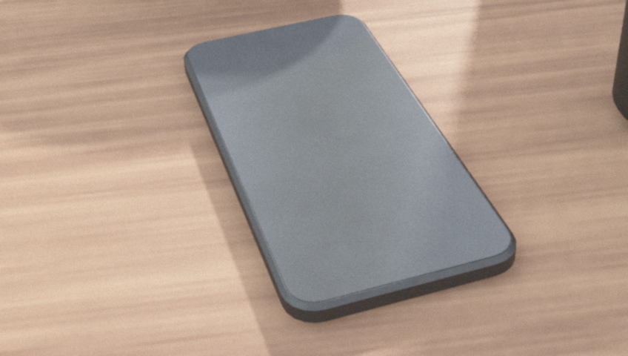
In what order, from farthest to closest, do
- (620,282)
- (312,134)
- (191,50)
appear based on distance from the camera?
(191,50)
(312,134)
(620,282)

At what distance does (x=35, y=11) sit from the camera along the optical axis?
1.518 feet

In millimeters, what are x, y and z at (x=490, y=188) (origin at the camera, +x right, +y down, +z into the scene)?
(59, 4, 357)

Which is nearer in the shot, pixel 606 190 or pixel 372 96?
pixel 606 190

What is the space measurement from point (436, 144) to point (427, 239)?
47 mm

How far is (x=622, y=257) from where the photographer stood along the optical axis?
329 millimetres

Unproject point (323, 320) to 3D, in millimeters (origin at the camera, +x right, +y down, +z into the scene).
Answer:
(3, 41, 311)

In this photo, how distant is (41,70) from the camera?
1.399 feet

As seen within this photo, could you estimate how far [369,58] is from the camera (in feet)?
1.33

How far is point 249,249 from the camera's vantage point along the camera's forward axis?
339 millimetres

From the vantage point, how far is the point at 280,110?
0.38 m

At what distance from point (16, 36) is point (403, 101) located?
0.17 m

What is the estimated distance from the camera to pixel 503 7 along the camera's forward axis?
1.466 ft

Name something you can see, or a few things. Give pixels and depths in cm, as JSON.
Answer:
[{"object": "phone", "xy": [342, 170], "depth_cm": 35.5}]

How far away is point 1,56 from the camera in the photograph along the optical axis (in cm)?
43.5

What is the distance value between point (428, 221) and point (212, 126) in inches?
3.58

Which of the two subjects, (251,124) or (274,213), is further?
(251,124)

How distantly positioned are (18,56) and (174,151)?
9.7cm
